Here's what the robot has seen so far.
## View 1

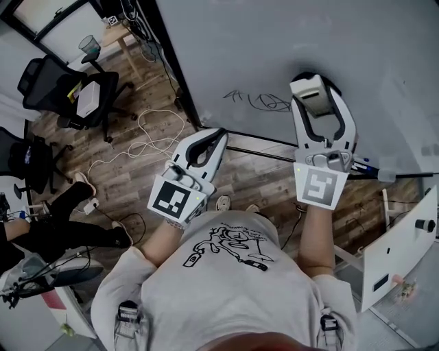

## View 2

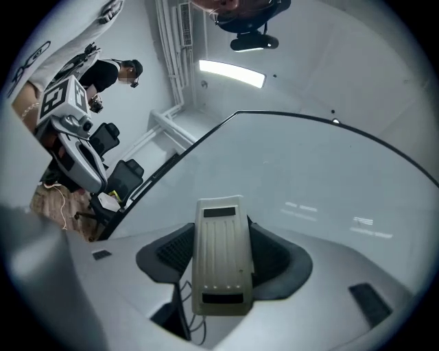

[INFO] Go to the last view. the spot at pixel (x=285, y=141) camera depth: 200 millimetres
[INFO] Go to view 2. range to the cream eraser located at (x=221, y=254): 77 millimetres
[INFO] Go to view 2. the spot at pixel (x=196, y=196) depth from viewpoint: 192 millimetres
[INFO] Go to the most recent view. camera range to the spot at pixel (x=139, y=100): 1718 millimetres
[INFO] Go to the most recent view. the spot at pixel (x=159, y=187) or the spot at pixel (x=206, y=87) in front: the spot at pixel (x=159, y=187)
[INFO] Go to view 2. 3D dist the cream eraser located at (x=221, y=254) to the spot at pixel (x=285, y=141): 234 millimetres
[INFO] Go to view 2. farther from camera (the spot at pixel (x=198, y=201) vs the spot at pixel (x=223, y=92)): the spot at pixel (x=223, y=92)
